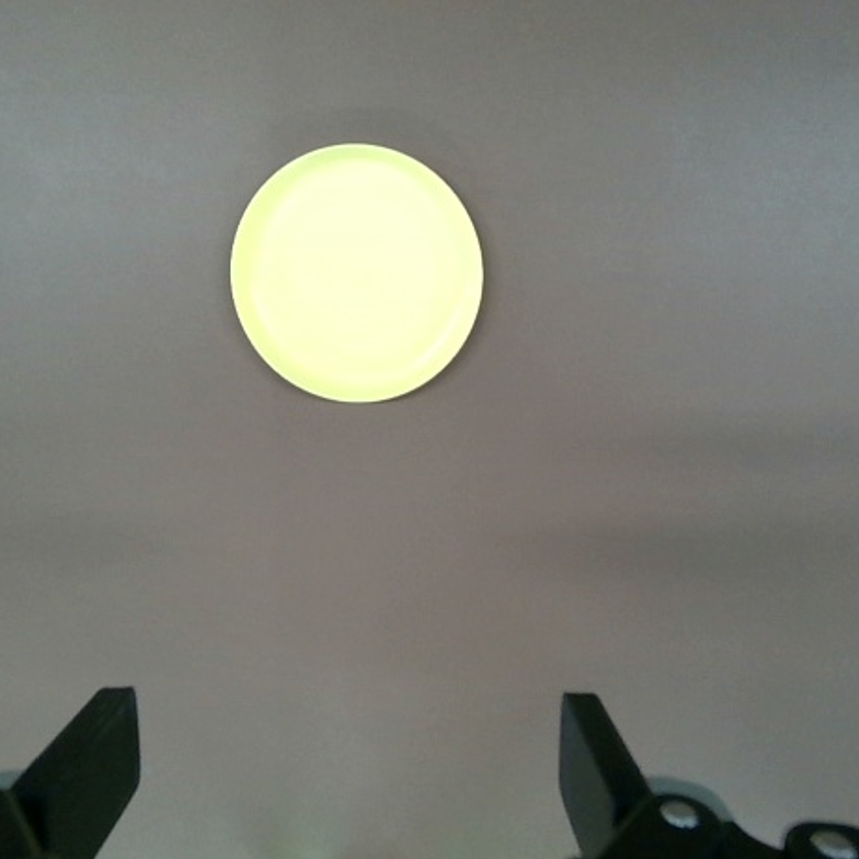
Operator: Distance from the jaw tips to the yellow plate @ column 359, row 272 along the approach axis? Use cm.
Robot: 39.6 cm.
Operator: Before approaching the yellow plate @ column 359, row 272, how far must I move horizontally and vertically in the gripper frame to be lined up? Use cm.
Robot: 1.9 cm to the left, 14.8 cm up.
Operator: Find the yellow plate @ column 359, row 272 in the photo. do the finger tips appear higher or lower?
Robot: Lower.
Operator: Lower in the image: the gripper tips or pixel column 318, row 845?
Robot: Pixel column 318, row 845.
